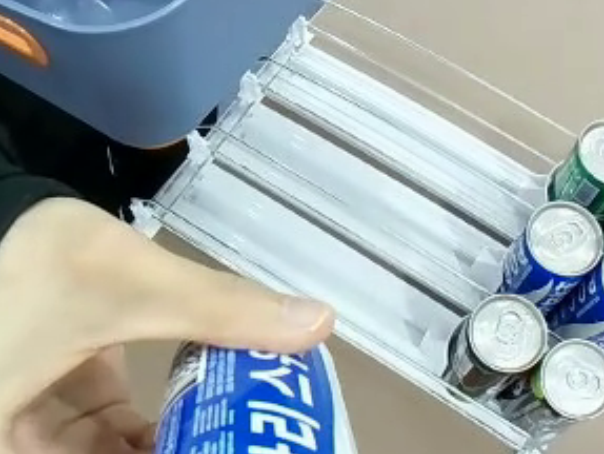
### distance the spot at pixel <116, 417> and the spot at pixel <445, 335>
In millimetres, please.
Close to 381 mm.

### In the actual world, the spot at pixel <396, 377> is how far from the spot at pixel <323, 253> (millimetres)?
I'd say 116 mm.

### When you look at this photo, can you tell me which of the two, the spot at pixel <116, 417> or the spot at pixel <445, 335>, is positioned farther away from the camera that took it?
The spot at pixel <445, 335> is farther.

### is the spot at pixel <289, 352> further away than 100 mm from cam
yes

### I need to know: is the spot at pixel <323, 253> over 300 mm from the camera?
yes

### how far away is the spot at pixel <398, 194> from the spot at pixel <289, 352>
In millimetres, please.
My estimate is 454 mm.

### What's the range from the camera to the spot at pixel <398, 194> (millimetres)?
Around 630 mm.

### Work out how far the spot at pixel <396, 377> is from the camera's viewpoint. In millimetres, please.
Approximately 578 mm.

